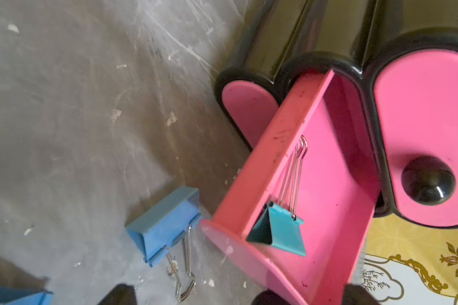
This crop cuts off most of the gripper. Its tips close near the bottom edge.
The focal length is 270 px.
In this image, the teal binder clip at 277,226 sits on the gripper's right.
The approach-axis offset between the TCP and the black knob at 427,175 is 9.1 centimetres.
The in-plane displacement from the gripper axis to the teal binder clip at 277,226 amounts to 3.0 centimetres right and 4.4 centimetres down.
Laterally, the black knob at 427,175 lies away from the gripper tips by 12.7 centimetres right.
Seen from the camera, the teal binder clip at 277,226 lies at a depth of 18.9 centimetres.
